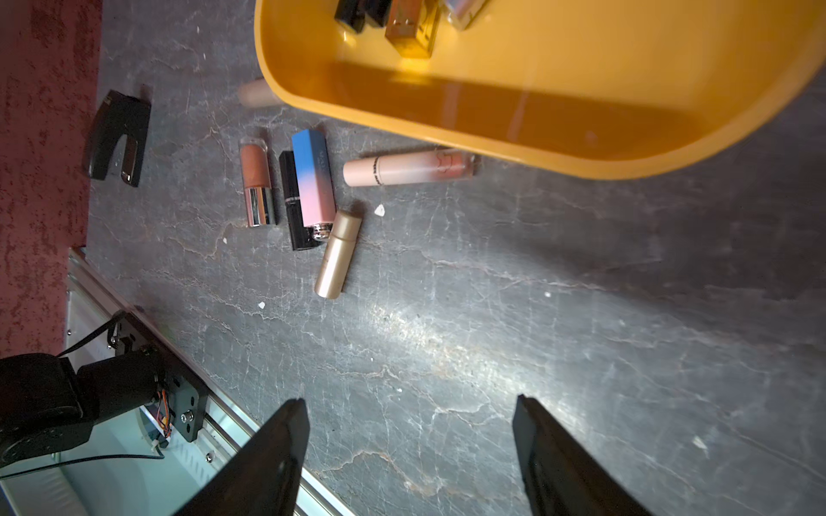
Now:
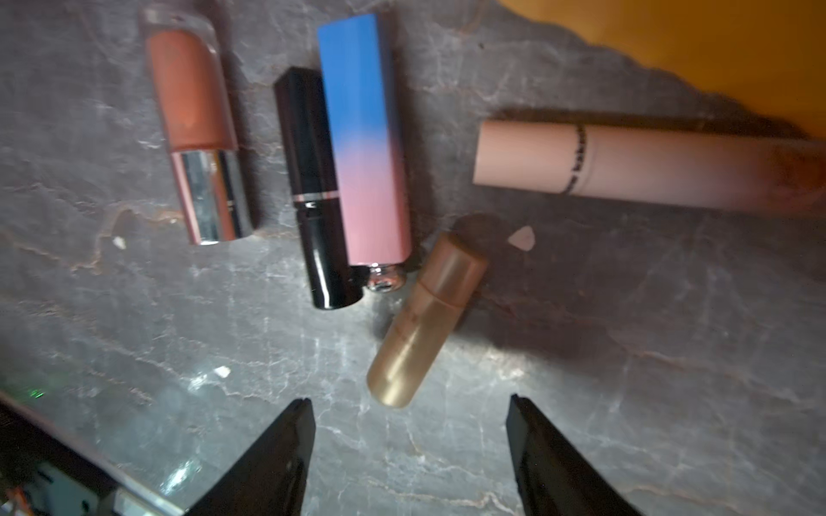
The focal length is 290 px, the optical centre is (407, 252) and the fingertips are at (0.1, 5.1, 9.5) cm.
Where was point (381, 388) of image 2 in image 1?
[319, 287]
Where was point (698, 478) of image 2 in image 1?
[481, 336]
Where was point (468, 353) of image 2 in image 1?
[365, 275]
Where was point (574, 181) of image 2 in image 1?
[376, 177]
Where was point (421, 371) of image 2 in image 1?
[339, 280]
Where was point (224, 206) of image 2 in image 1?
[263, 210]
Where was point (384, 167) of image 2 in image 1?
[313, 182]
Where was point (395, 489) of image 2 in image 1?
[339, 370]
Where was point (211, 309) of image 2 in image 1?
[259, 269]
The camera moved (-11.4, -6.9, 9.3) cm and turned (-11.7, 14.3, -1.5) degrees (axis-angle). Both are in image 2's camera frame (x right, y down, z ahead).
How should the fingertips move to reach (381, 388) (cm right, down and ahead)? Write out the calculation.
Same point in image 1: (319, 287)
Lens distortion: small
Corrected for the turn = (319, 287) rotated by (11.7, -14.3, 1.5) degrees = (232, 224)
Shift in y = 224 − 388 = -164 px
Pixels from centre = 224 − 252 = -28 px
Depth = (focal length × move down − pixels from centre × move ahead) / shift = (290 × (-6.9) − (-28) × 9.3) / (-164) = (-2001 − (-260.4)) / (-164) = -1740.6 / (-164) = 10.6 cm
Right of the camera ≈ -0.9 cm
Down from the camera ≈ 4.7 cm
From the fingertips = (right, down, depth) − fingertips = (-0.9, 4.7, 10.6) − (0.1, 5.1, 9.5) = (-1.0, -0.4, 1.1) cm
Between the fingers? maybe
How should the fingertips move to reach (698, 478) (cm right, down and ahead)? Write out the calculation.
Same point in image 1: (481, 336)
Lens distortion: small
Corrected for the turn = (481, 336) rotated by (11.7, -14.3, 1.5) degrees = (404, 274)
Shift in x = 404 − 698 = -294 px
Pixels from centre = 404 − 407 = -3 px
Depth = (focal length × move right − pixels from centre × move ahead) / shift = (290 × (-11.4) − (-3) × 9.3) / (-294) = (-3306 − (-27.9)) / (-294) = -3278.1 / (-294) = 11.2 cm
Right of the camera ≈ 11.3 cm
Down from the camera ≈ 8.2 cm
From the fingertips = (right, down, depth) − fingertips = (11.3, 8.2, 11.2) − (0.1, 5.1, 9.5) = (11.2, 3.1, 1.7) cm
Between the fingers? no
